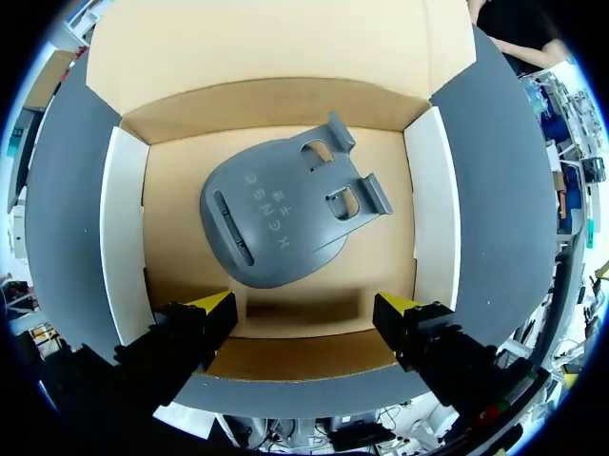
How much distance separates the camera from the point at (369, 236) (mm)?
The depth is 115 millimetres.

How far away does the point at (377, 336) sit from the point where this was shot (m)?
The point at (377, 336) sits about 0.106 metres away.

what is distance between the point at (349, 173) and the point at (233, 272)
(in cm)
I'd say 7.6 centimetres.

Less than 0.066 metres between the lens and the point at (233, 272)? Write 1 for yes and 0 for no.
0

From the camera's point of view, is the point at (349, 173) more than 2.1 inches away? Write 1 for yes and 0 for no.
1

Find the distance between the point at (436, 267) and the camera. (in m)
Depth: 0.092 metres.

